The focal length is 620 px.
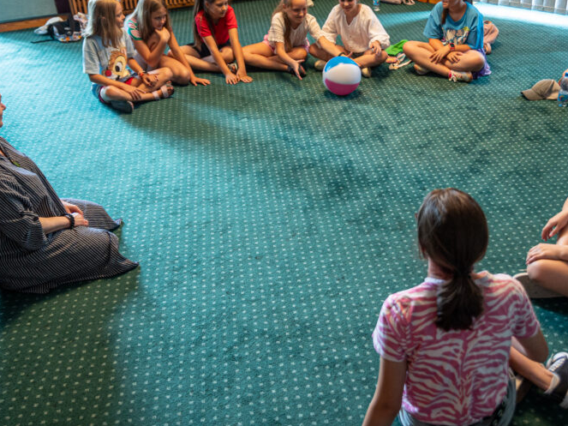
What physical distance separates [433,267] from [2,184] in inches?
62.7

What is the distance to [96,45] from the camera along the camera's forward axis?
404 cm

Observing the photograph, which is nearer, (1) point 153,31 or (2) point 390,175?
(2) point 390,175

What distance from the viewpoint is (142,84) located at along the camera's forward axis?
14.0 feet

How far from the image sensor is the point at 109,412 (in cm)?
192

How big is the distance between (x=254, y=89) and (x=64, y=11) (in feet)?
9.02

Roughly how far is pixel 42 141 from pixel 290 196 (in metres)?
1.65

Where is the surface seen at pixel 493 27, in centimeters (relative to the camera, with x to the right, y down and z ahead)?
(167, -148, 489)

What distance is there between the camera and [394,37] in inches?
204

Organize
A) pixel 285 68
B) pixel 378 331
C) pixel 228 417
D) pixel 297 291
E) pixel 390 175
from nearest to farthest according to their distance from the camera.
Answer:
pixel 378 331
pixel 228 417
pixel 297 291
pixel 390 175
pixel 285 68

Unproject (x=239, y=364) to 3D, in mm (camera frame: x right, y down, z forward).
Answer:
(-145, 501, 2059)

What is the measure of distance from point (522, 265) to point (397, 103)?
74.0 inches

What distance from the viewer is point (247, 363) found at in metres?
2.06

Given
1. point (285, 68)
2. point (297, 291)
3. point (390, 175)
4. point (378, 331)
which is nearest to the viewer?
point (378, 331)

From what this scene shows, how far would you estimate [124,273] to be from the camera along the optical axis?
101 inches

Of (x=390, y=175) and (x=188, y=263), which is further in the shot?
(x=390, y=175)

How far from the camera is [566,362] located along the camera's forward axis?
5.92 feet

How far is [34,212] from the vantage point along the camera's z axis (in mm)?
2370

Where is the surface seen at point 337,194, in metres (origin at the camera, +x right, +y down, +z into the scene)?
(0.27, -0.09, 3.05)

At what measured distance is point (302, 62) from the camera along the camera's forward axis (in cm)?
473

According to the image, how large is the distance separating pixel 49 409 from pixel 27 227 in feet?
2.20

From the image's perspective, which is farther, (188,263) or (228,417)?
(188,263)

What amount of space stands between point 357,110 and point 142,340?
2300mm
